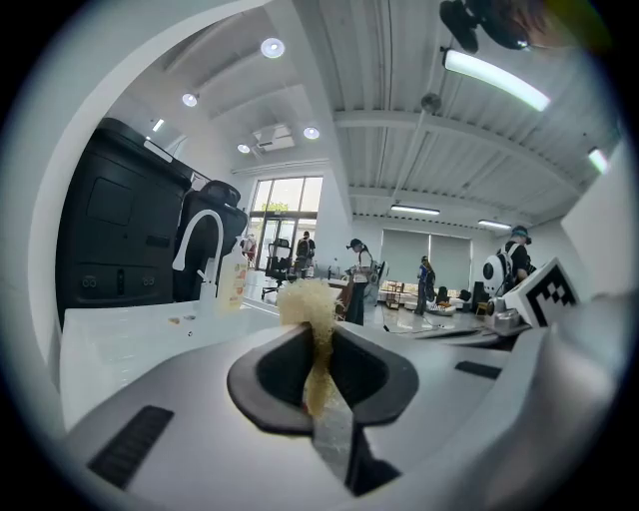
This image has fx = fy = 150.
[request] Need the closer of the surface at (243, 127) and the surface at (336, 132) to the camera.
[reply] surface at (336, 132)
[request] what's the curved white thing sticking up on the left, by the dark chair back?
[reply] It looks like a white gooseneck faucet.
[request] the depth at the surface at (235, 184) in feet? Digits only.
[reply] 18.4
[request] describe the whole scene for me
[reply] A wrist or gripper camera with a fisheye view shows dark jaws holding a pale yellow, spongy-looking item above a white surface. Behind it is a bright, white-walled room with a beamed ceiling, strip lights and tall windows. Several people are standing around in the background, with chairs and other equipment near them.
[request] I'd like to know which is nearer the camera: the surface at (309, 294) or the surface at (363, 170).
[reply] surface at (309, 294)
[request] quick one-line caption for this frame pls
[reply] A gripper holds a yellowish spongy item near a white sink area in a large bright workspace with people in the background.
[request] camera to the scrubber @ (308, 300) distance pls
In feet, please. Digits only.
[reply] 0.3
